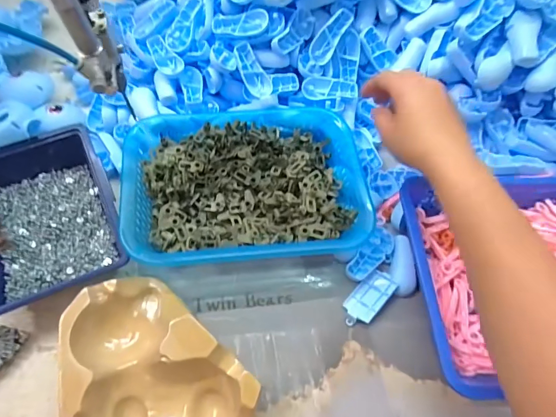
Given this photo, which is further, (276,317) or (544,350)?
(276,317)

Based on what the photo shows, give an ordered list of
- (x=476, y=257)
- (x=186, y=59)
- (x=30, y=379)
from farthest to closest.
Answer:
(x=186, y=59), (x=30, y=379), (x=476, y=257)

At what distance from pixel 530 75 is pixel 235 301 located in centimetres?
40.9

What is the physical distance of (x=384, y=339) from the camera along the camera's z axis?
0.410 meters

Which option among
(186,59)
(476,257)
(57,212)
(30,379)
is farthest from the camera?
(186,59)

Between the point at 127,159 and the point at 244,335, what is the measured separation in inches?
8.84

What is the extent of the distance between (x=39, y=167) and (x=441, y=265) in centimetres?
45.5

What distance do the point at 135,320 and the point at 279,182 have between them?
0.676ft

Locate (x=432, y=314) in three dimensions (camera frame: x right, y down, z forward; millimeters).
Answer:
(137, 96, 354)

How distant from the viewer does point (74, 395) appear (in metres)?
0.293

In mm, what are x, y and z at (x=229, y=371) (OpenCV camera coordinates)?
(-43, 142, 326)

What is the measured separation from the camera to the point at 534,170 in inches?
17.48

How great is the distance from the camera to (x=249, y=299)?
40.2 centimetres

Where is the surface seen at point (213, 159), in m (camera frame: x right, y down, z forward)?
(-0.073, -0.054, 0.414)

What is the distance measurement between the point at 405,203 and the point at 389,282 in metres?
0.086

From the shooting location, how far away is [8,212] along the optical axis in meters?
0.382

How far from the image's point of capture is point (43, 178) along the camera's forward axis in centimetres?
40.1

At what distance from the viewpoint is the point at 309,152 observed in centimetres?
43.5

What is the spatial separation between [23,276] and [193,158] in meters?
0.214

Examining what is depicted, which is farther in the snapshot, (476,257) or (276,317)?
(276,317)

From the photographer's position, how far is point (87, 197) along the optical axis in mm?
406

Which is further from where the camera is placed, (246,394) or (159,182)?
(159,182)

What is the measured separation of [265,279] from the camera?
0.414 meters
